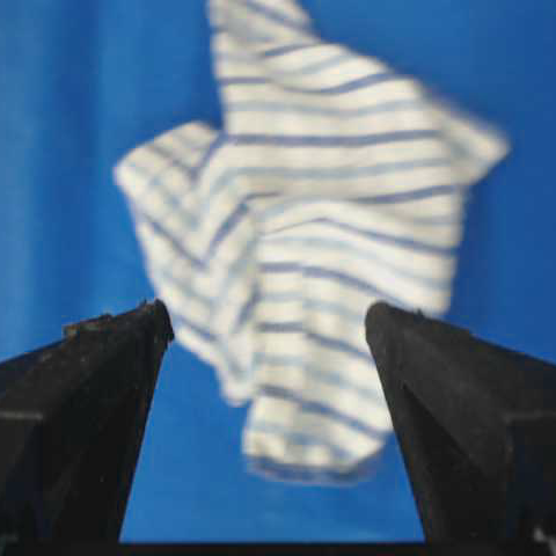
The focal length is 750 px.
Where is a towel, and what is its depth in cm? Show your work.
Pixel: (323, 221)
Endpoints: (214, 369), (385, 64)
Span in the image = sqrt((385 - 214)**2 + (369 - 64)**2) = 350 px
Physical span ~ 15.6 cm
Distance from the camera = focal length * physical span / span in the image = 750 * 15.6 / 350 = 33.4 cm
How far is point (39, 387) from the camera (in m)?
0.090
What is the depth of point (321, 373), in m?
0.333
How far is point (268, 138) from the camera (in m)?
0.327
